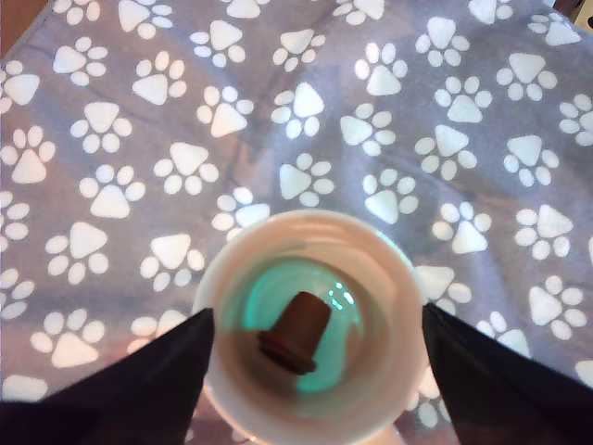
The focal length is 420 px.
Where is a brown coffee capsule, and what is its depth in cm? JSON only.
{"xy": [295, 331], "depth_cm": 18.9}
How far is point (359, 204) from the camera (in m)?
0.23
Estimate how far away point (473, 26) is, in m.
0.26
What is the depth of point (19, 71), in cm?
24.5
